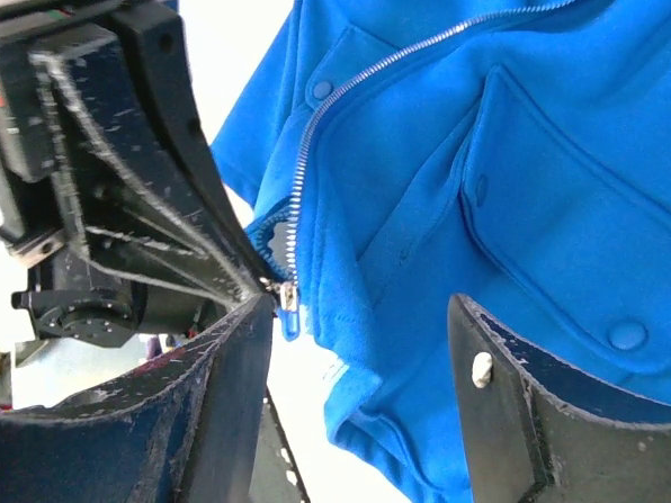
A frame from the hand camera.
Which way would a fan aimed from the slider @ column 287, row 295 at the patch pocket @ column 593, row 245 push the air, right or left as seen by the camera? right
Suppose a toy car drives from the patch pocket @ column 593, row 245 straight to the photo's right side. Does it have to cross the middle of the photo? no
